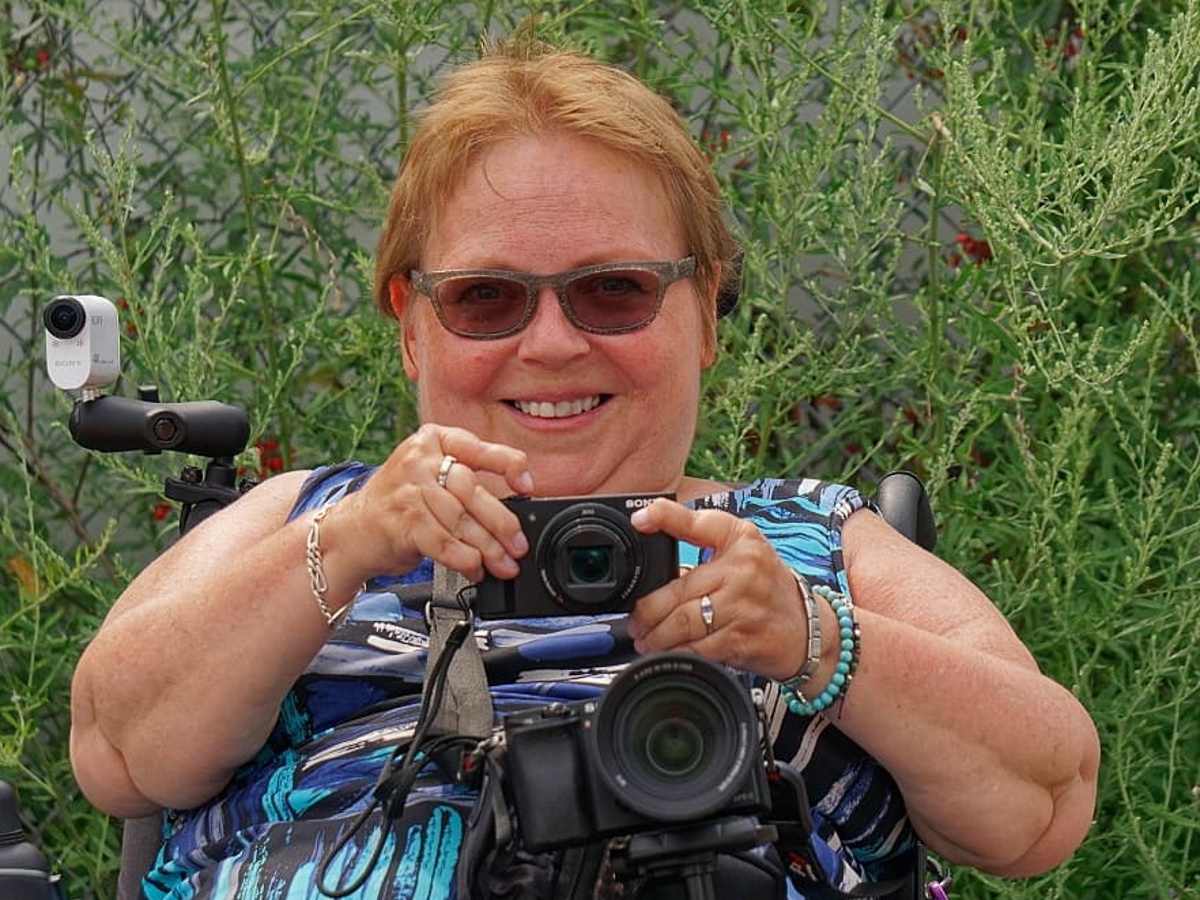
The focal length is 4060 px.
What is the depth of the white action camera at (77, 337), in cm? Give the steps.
Endpoints: (83, 294), (82, 392)
Real size ≈ 4.9 cm
Size in pixels = √((83 − 82)² + (392 − 294)²) = 98 px
Depth = focal length × real size / size in pixels = 4060 × 4.9 / 98 = 203.0 cm
